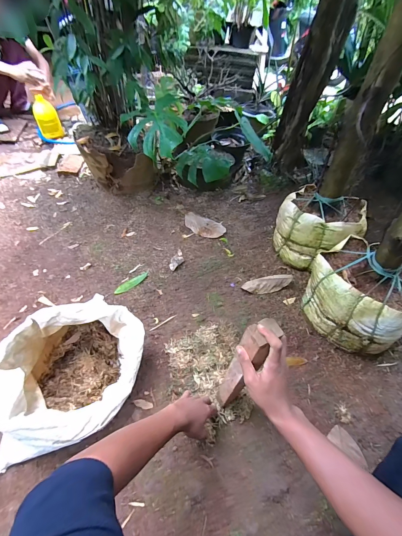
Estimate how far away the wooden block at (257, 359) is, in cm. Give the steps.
Edges: (274, 319), (217, 400)
Actual size ≈ 21.6 cm
Size in pixels = sqrt((274 - 217)^2 + (400 - 319)^2) = 99 px
Focal length ≈ 270 px
Distance from the camera = focal length * actual size / size in pixels = 270 * 21.6 / 99 = 58.9 cm
